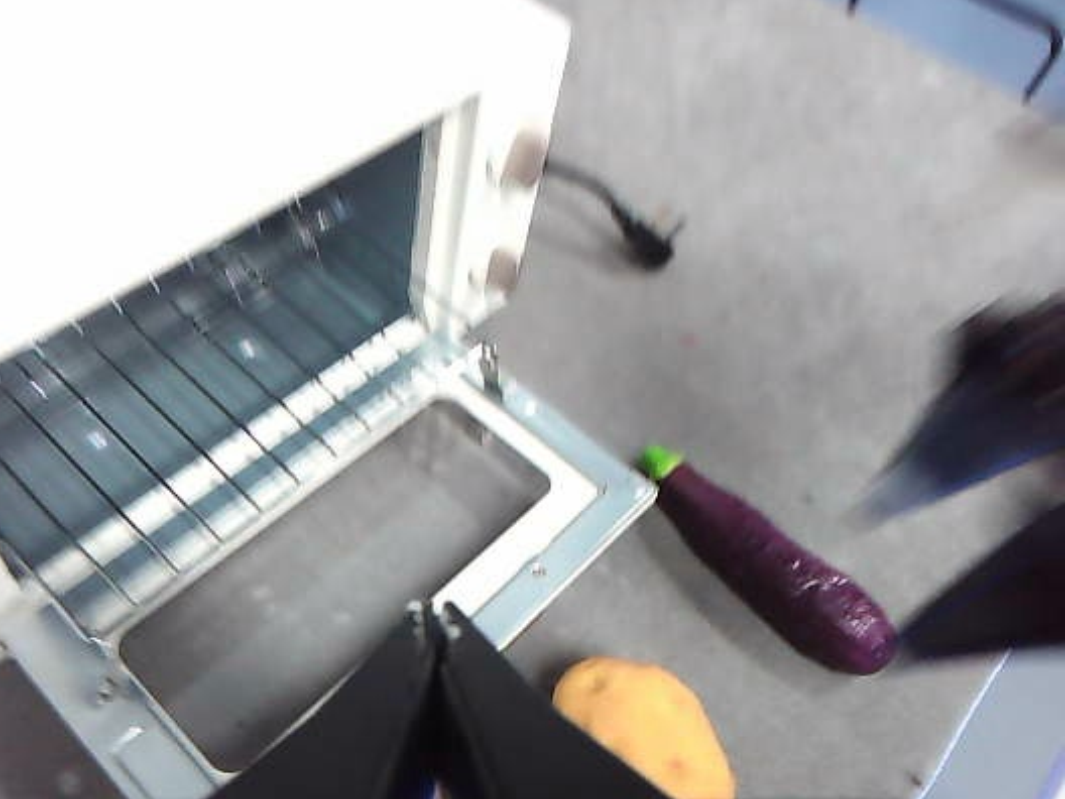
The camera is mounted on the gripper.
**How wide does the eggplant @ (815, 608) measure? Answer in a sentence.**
My estimate is 1.6 inches.

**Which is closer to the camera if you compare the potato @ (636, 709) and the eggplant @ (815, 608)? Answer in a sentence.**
The potato is the nearer one.

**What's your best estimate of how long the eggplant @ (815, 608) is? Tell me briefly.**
Looks like 6.5 inches.

